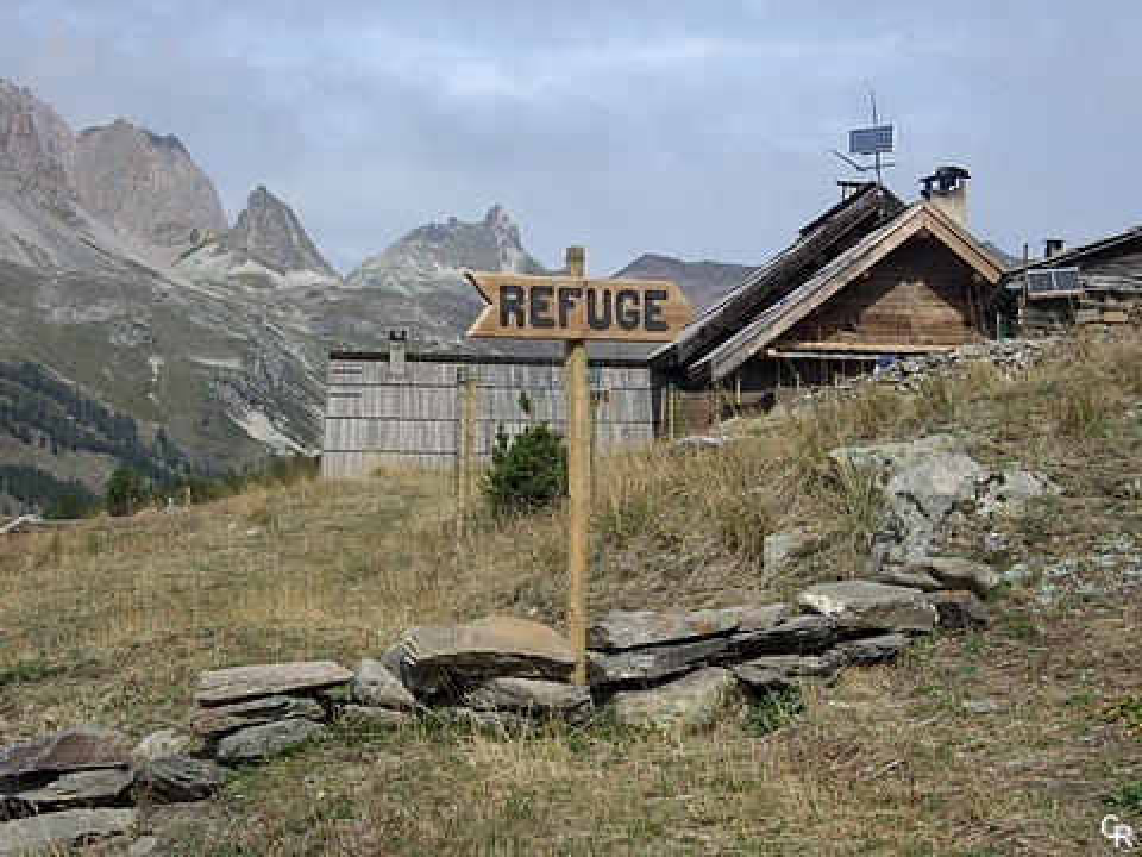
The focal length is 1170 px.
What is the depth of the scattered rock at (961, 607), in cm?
646.5
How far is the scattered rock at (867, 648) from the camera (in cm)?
625.0
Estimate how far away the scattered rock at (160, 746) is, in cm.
567.4
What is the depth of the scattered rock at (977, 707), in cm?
540.2
